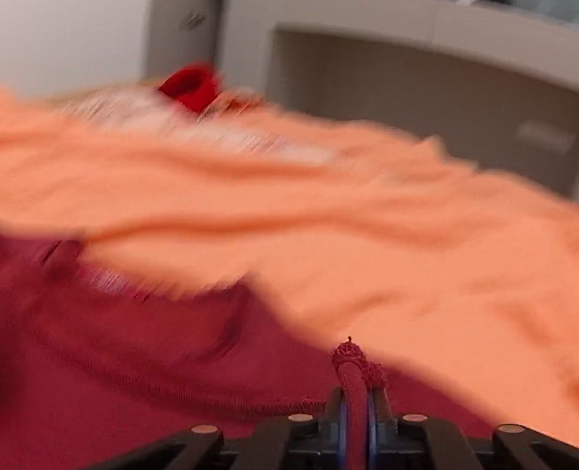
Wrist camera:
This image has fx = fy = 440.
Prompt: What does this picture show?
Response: A black gripper has a fold of dark red cloth between its fingers, above a wrinkled orange cover in a room with pale furniture.

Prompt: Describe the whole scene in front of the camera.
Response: A dark red piece of clothing lies on a rumpled orange cloth, with a bit of its fabric bunched up at the black gripper at the bottom. Farther back there is a bright red item beside some pale, patterned fabric. The background is blurry, with pale grey and white furniture or wall surfaces.

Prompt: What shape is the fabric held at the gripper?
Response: A narrow, upright fold

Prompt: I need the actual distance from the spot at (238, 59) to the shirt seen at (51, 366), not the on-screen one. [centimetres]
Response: Roughly 193.9 cm in a straight line.

